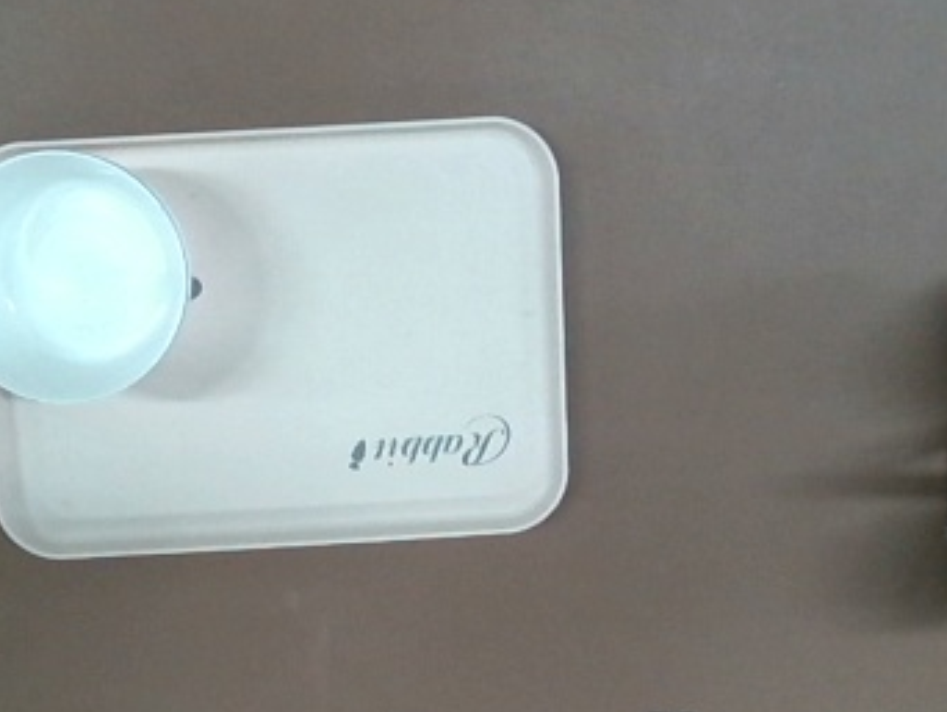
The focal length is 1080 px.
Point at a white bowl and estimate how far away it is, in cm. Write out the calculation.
Pixel: (56, 253)
Endpoints: (62, 150), (62, 400)
Size in pixels = 400 - 150 = 250 px
Physical size ~ 12.1 cm
Distance = focal length * physical size / size in pixels = 1080 * 12.1 / 250 = 52.3 cm
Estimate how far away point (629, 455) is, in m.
0.58
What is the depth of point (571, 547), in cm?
59.1
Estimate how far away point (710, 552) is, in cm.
59.4
